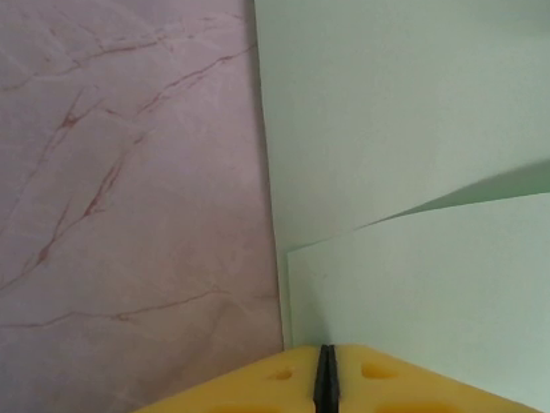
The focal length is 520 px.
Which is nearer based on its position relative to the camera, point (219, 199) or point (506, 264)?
point (219, 199)

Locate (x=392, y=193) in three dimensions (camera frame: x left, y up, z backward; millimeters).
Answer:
(-21, 2, -91)

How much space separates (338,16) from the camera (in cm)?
7.9

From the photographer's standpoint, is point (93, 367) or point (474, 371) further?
point (474, 371)

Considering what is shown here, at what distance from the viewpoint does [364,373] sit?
7.8 cm

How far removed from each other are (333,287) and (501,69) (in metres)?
0.051

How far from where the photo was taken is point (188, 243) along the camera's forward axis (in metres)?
0.080

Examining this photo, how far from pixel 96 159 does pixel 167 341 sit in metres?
0.030

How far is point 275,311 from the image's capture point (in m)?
0.089

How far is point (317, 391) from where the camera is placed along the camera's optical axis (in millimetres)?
74

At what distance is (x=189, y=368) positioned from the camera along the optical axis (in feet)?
0.281

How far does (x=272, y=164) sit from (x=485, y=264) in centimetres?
5.0

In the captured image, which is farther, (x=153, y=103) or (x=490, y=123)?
(x=490, y=123)

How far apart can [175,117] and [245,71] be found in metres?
0.012

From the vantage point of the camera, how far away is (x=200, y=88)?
2.96 inches

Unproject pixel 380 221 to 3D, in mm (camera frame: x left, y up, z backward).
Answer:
(-19, -3, -91)

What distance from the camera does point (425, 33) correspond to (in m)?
0.086

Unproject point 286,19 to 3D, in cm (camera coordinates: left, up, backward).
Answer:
(-0.2, 2.8, -7.7)

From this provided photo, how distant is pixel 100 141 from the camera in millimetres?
72

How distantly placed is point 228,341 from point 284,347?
0.010 m
